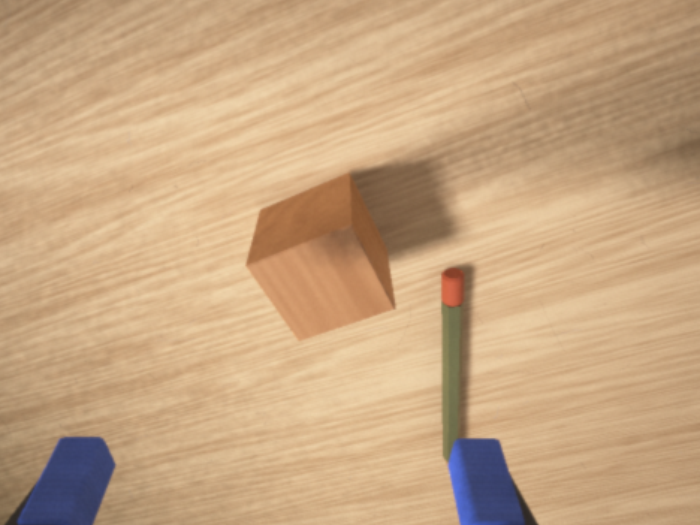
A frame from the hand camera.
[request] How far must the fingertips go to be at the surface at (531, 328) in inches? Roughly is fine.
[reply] It's 6 inches.
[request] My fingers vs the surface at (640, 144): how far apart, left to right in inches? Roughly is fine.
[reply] Probably 4 inches right.
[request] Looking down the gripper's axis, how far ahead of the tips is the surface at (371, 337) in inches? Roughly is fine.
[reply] 4 inches more.
